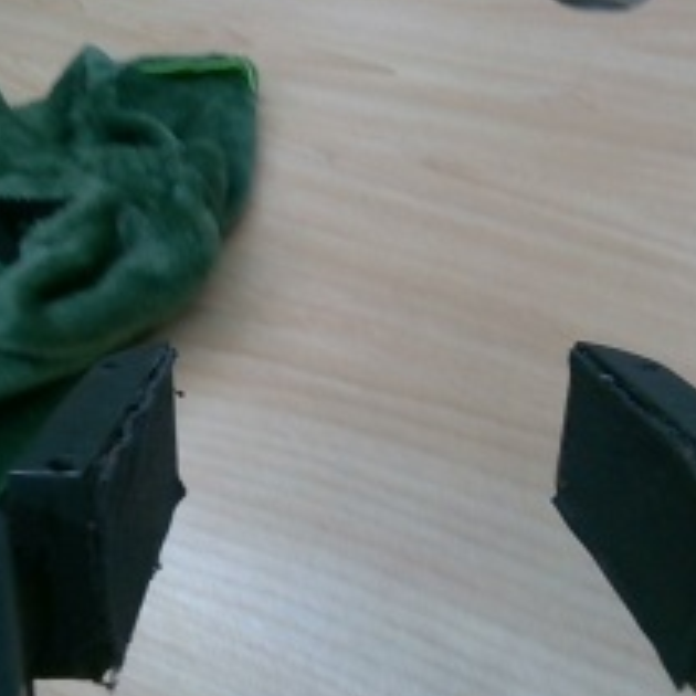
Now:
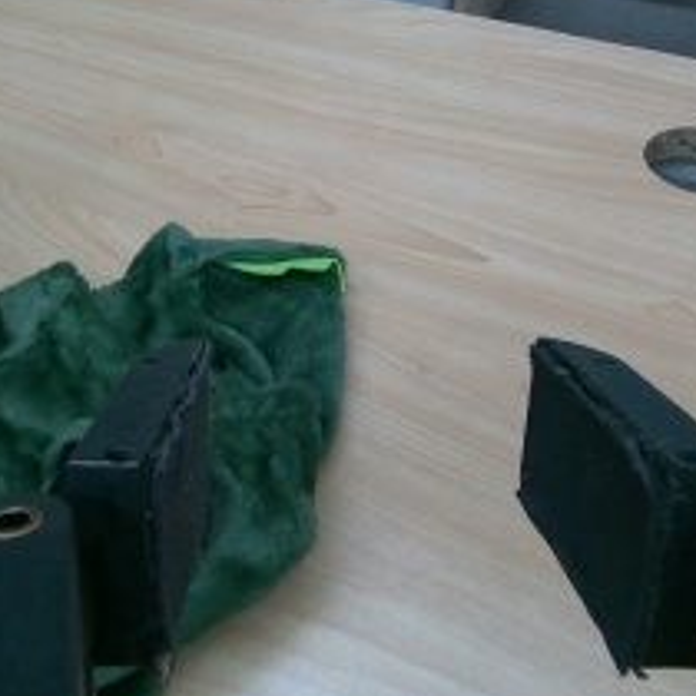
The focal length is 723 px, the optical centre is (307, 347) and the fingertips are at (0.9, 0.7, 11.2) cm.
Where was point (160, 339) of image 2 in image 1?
[81, 148]
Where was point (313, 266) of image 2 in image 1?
[223, 66]
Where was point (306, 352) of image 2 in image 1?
[217, 132]
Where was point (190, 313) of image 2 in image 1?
[106, 111]
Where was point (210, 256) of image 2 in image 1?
[125, 66]
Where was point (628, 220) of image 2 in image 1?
[526, 36]
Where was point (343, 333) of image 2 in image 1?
[254, 125]
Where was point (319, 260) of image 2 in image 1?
[230, 62]
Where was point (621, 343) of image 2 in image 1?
[516, 125]
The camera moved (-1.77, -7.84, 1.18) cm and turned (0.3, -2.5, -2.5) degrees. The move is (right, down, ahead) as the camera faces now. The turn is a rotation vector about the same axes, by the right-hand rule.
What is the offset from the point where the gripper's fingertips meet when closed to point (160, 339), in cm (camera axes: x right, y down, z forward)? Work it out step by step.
Match in image 1: (81, 148)
Lens distortion: small
Corrected for the turn = (81, 148) rotated by (-0.3, 2.5, 2.5) degrees = (124, 146)
Shift in y = 146 - 339 = -193 px
Pixels from centre = 146 - 347 = -201 px
Depth = (focal length × move down - pixels from centre × move ahead) / shift = (723 × (-7.84) - (-201) × 1.18) / (-193) = (-5668.32 - (-237.18)) / (-193) = -5431.14 / (-193) = 28.1 cm
Right of the camera = (x - centre x) × depth / focal length = (160 - 307) × 28.1 / 723 = -5.7 cm
Down from the camera = (y - centre y) × depth / focal length = (339 - 347) × 28.1 / 723 = -0.3 cm
Offset = (right, down, depth) - fingertips = (-5.7, -0.3, 28.1) - (0.9, 0.7, 11.2) = (-6.6, -1.0, 16.9) cm
Would closing now pinch that exact spot? no
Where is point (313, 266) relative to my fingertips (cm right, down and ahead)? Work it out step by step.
Match in image 1: (223, 66)
Lens distortion: small
Corrected for the turn = (223, 66) rotated by (-0.3, 2.5, 2.5) degrees = (267, 69)
Shift in y = 69 - 266 = -197 px
Pixels from centre = 69 - 347 = -278 px
Depth = (focal length × move down - pixels from centre × move ahead) / shift = (723 × (-7.84) - (-278) × 1.18) / (-197) = (-5668.32 - (-328.04)) / (-197) = -5340.28 / (-197) = 27.1 cm
Right of the camera = (x - centre x) × depth / focal length = (313 - 307) × 27.1 / 723 = 0.2 cm
Down from the camera = (y - centre y) × depth / focal length = (266 - 347) × 27.1 / 723 = -3.0 cm
Offset = (right, down, depth) - fingertips = (0.2, -3.0, 27.1) - (0.9, 0.7, 11.2) = (-0.7, -3.7, 15.9) cm
Would closing now pinch that exact spot? no
